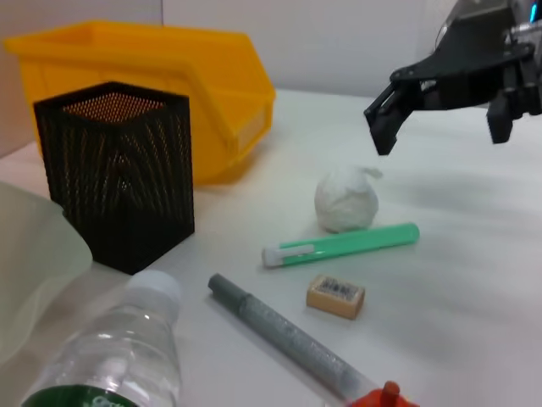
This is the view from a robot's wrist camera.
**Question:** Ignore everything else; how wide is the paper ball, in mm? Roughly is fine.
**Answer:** Approximately 48mm.

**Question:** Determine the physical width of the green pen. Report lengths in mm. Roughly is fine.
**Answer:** 16mm wide.

